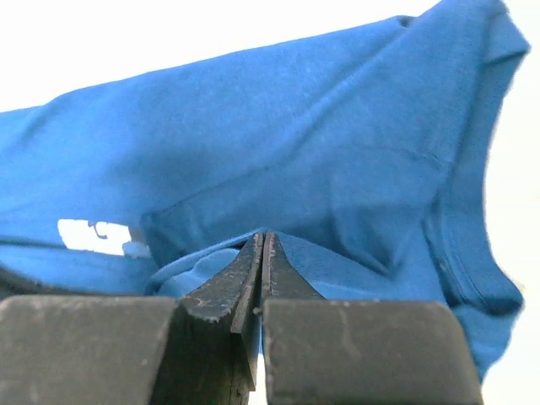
Let me know the depth of the surface at 178,236. Tell me briefly. Approximately 24.8 cm.
distance from camera to the surface at 128,355? Answer in a sentence. That's 3.1 cm.
The surface at 26,144 — depth? Answer in a sentence. The camera is 28.5 cm from the surface at 26,144.
By what amount is the surface at 60,56 deeper than the surface at 259,56? Tell me briefly. Estimated 6.0 cm.
Judge whether the surface at 126,149 lies more than 20 cm away from the camera. True or false? True.
The surface at 178,236 and the surface at 60,56: distance? Answer in a sentence. I'd say 17.7 cm.
From where this photo was taken, how far away is the surface at 184,46? Tell me briefly. 23.2 cm or so.
How much is the distance from the surface at 126,149 to the surface at 259,56? Tell me briefly. About 12.8 cm.
